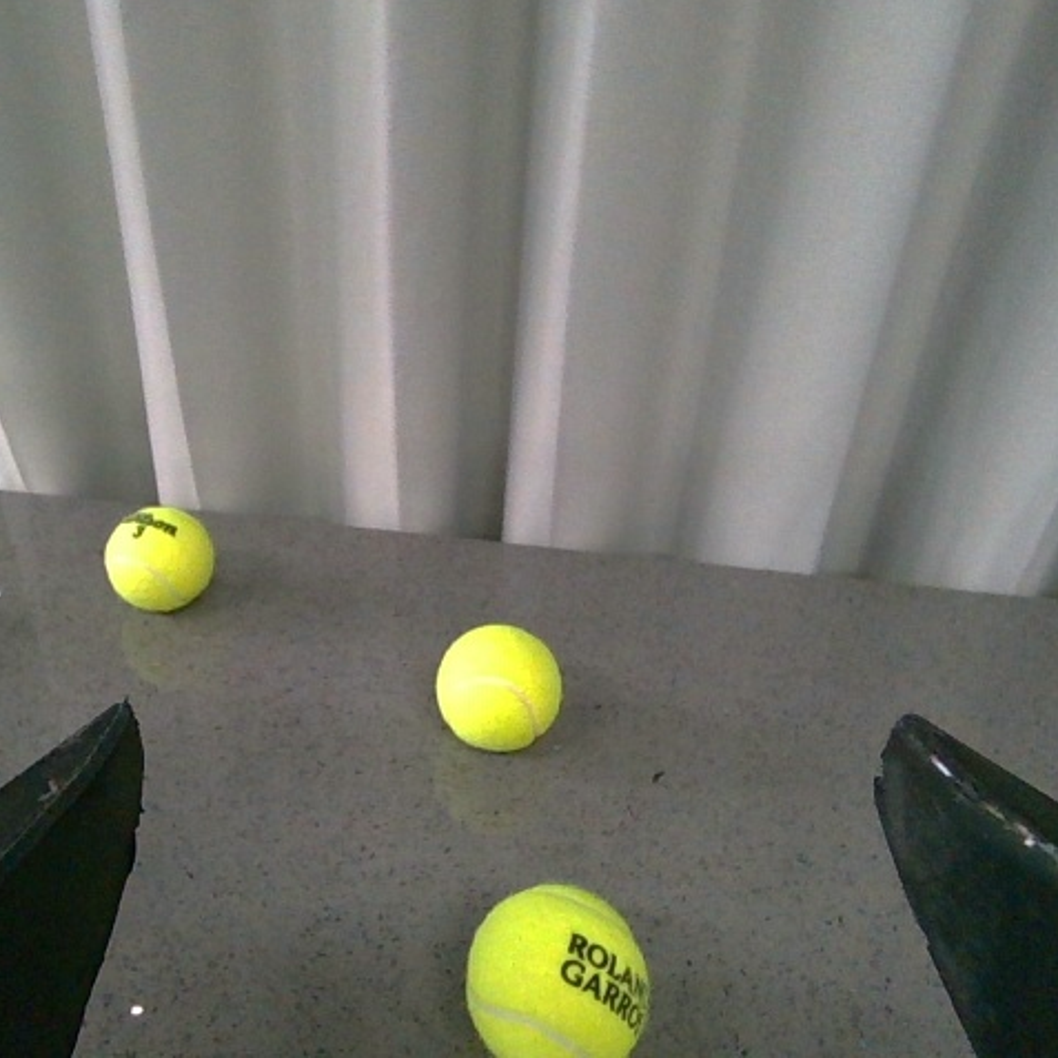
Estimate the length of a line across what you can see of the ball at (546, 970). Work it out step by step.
Actual size ~ 6.7 cm
Edge pixels: (466, 970), (646, 970)
Size in pixels = 646 - 466 = 180 px
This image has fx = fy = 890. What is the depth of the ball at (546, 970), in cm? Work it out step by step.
Depth = focal length * actual size / size in pixels = 890 * 6.7 / 180 = 33.1 cm
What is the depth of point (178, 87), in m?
0.543
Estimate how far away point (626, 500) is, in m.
0.669
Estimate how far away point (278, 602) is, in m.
0.607
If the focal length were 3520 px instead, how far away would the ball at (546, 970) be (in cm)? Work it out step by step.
Depth = focal length * actual size / size in pixels = 3520 * 6.7 / 180 = 131.0 cm
